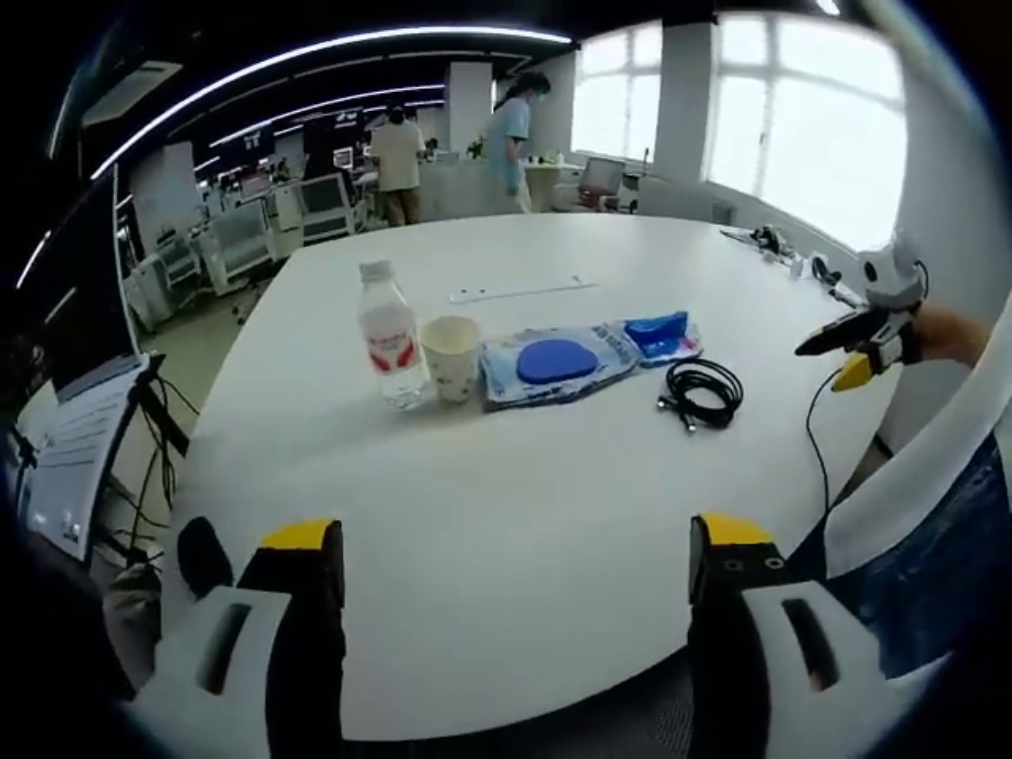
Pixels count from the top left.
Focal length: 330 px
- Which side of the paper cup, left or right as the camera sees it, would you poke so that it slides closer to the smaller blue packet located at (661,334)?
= left
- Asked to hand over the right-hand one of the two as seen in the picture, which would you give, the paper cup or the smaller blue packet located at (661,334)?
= the smaller blue packet
